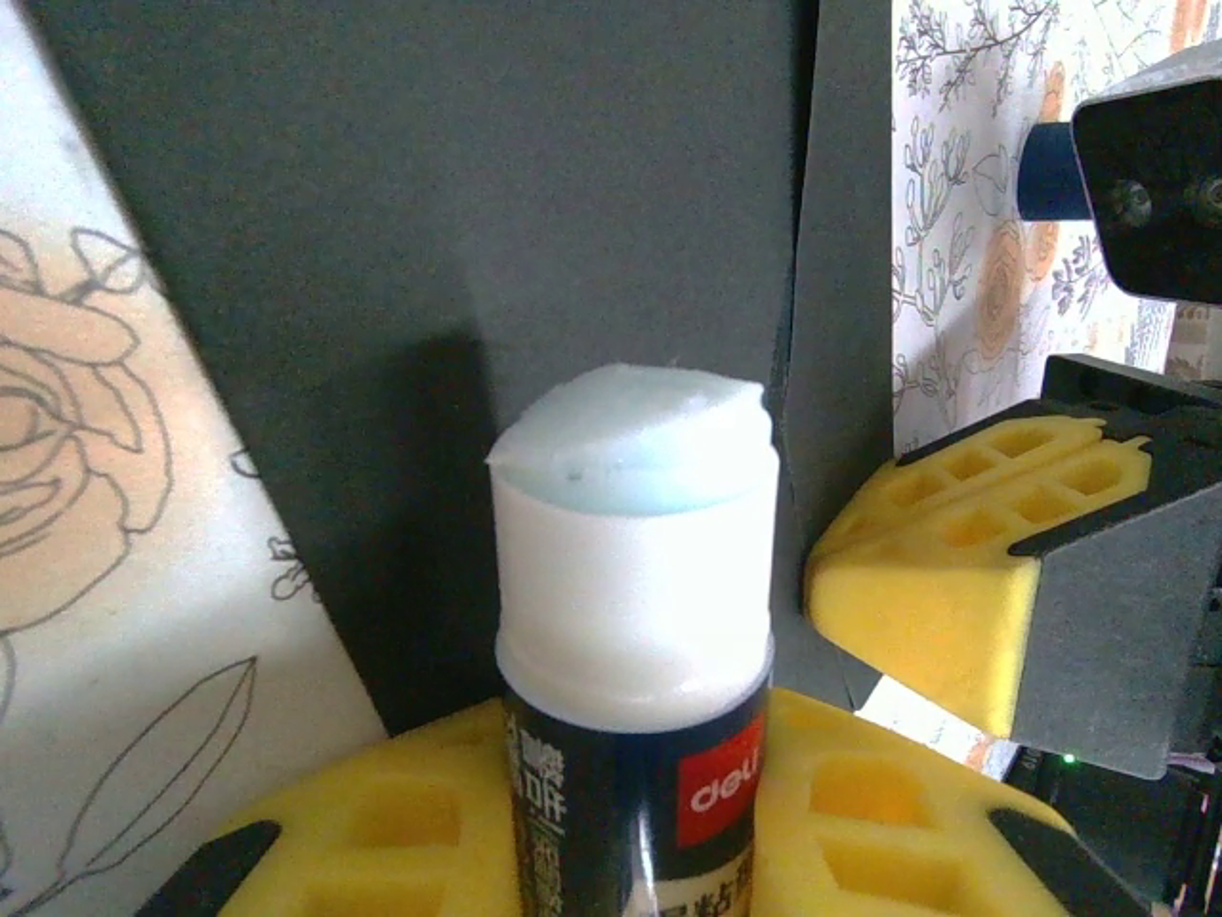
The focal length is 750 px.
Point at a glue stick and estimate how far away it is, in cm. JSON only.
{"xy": [634, 482], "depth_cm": 5.4}
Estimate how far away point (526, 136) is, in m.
0.078
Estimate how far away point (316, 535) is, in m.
0.070
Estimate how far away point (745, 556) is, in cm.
6.0
